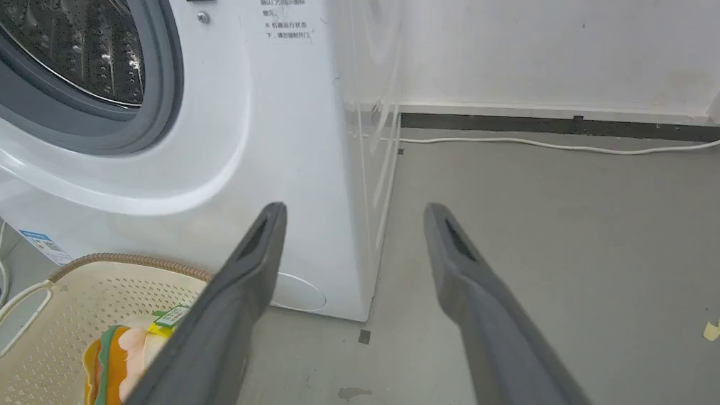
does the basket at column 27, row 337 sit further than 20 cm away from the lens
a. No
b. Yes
b
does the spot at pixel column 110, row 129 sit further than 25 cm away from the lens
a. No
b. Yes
b
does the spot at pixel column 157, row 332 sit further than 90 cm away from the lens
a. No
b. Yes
a
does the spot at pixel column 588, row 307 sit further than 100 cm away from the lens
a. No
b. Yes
a
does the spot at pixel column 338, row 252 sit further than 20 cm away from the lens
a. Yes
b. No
a
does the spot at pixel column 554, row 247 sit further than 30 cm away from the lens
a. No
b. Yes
b
